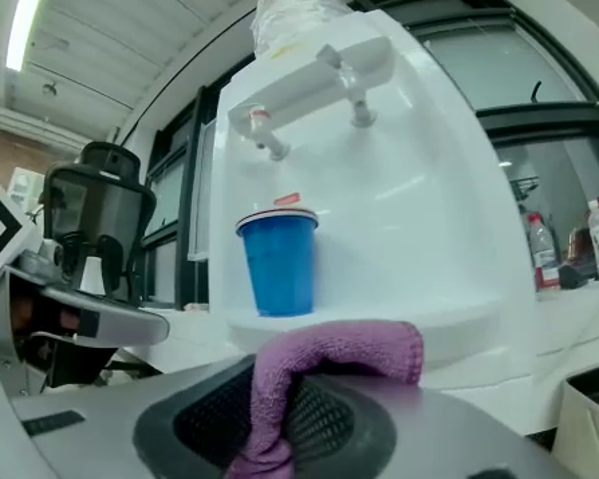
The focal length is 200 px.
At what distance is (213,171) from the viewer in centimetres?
25.6

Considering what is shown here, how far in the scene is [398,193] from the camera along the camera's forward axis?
17.4 centimetres

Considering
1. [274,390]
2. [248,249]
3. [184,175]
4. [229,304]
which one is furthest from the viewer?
[184,175]

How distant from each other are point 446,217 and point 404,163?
0.204 feet

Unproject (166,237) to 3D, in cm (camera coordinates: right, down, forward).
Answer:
(-113.5, -3.2, 152.3)

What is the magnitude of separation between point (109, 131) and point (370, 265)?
12.370 feet

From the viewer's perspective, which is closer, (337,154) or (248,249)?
(248,249)

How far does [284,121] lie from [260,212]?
0.181 meters

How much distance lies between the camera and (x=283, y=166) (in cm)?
24.2

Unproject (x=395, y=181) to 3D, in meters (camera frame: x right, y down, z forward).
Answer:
(0.088, -0.053, 0.177)

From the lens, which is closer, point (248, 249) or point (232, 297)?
point (248, 249)

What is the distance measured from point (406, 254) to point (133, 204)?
1.040 m

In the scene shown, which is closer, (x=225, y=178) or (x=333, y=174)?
(x=333, y=174)

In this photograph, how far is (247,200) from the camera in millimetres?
253

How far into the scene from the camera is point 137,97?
1.795 m

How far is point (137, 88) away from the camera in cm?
169.7

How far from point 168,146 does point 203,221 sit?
5.398ft

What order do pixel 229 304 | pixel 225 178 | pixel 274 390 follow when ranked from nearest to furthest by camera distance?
pixel 274 390 < pixel 229 304 < pixel 225 178

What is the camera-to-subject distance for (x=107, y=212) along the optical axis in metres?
0.642

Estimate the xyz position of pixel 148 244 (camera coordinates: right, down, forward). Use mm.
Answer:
(-1448, 25, 1632)

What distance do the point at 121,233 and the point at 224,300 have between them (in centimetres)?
88.9

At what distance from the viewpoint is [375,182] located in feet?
0.611

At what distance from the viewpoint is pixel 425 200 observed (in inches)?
6.36
